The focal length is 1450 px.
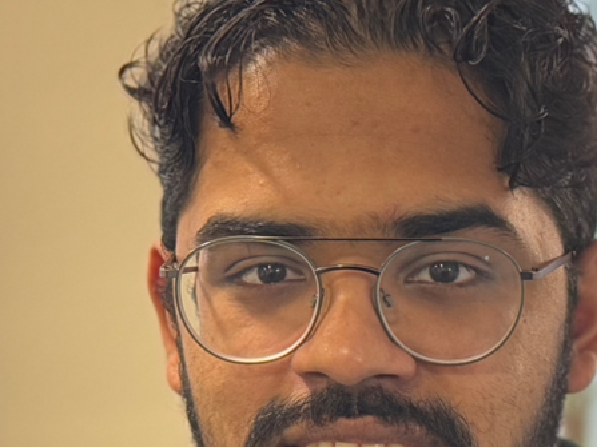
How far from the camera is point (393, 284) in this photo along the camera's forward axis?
100 cm

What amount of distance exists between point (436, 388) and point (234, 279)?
0.55ft

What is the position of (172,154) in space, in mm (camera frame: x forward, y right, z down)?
(1142, -97, -53)

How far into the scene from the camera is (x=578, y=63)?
1.10 metres

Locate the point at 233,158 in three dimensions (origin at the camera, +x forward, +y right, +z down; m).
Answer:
(1.07, -0.05, -0.05)

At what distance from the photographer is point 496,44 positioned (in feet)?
3.45

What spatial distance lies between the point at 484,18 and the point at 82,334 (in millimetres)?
694

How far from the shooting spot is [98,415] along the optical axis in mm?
1555

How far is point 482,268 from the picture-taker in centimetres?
102

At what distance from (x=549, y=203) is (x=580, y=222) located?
0.05m

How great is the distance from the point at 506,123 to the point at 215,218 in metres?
0.22

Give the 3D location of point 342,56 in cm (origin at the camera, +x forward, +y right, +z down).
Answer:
(105, 3, -12)

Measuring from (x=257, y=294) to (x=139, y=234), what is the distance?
544 mm

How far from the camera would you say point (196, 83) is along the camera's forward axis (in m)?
1.10

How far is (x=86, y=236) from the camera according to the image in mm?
1560

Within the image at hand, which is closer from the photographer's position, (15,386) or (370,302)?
(370,302)

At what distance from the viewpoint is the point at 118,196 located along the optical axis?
1.56 meters

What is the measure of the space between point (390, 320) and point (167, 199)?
0.25m

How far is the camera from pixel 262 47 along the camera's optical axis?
42.3 inches
